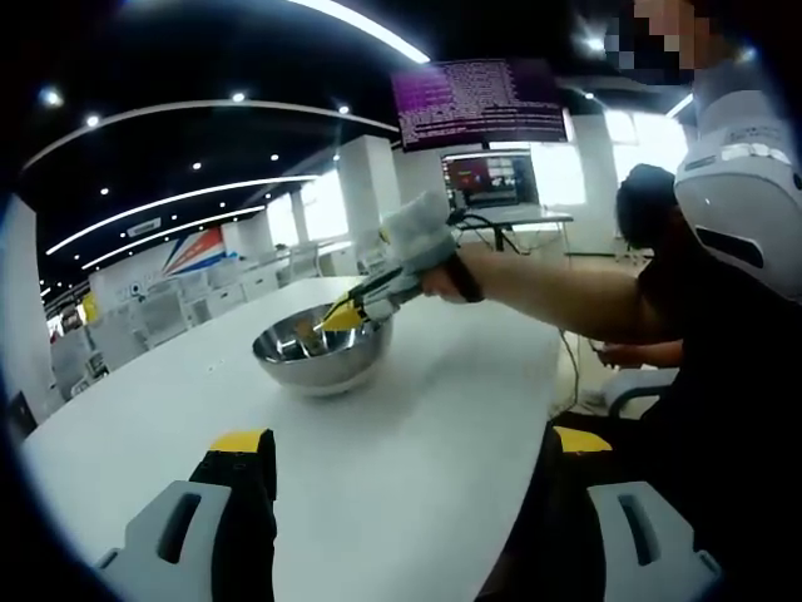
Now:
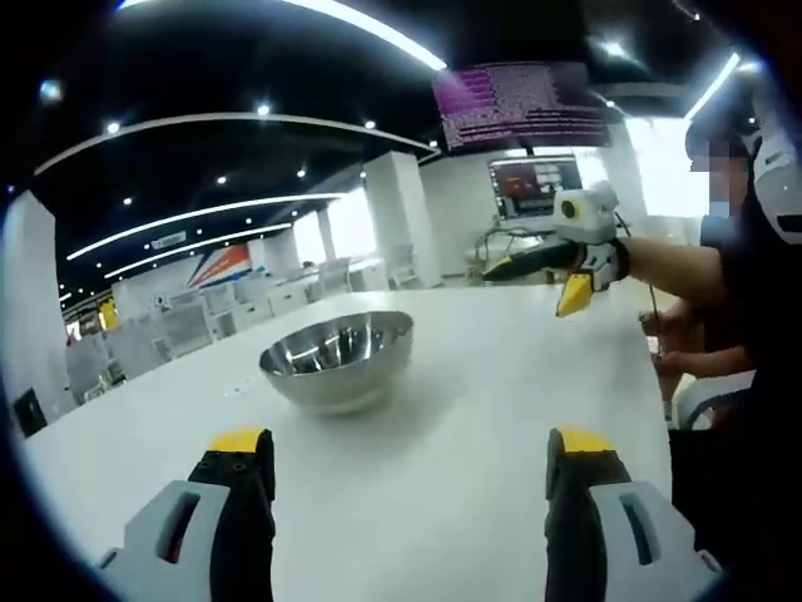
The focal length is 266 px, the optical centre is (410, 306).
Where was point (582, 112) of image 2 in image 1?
[540, 108]
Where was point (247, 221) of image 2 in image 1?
[221, 205]
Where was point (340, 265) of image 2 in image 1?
[310, 248]
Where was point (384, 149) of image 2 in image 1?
[357, 133]
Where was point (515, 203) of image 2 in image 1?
[466, 196]
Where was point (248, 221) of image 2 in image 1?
[222, 205]
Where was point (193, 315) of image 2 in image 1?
[169, 303]
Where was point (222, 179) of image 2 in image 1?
[197, 165]
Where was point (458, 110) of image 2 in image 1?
[414, 108]
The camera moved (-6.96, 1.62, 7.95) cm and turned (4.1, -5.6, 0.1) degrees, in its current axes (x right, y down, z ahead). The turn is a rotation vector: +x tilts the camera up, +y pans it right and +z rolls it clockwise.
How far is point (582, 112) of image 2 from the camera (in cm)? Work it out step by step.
Same point in image 1: (540, 108)
Lens distortion: too large to triangulate
Estimated depth ≈ 59.2 cm
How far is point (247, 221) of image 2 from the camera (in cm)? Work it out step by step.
Same point in image 1: (221, 205)
Lens distortion: too large to triangulate
Estimated depth ≈ 538.1 cm
